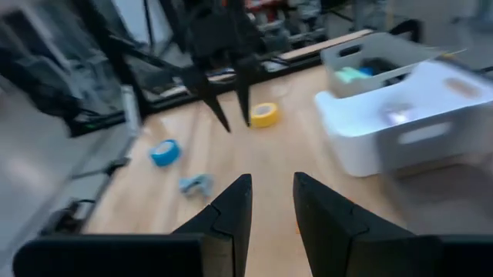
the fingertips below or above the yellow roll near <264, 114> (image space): below
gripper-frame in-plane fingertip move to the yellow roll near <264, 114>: right 1.0 in, then down 3.0 in
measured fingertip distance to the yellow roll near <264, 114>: 16.4 in
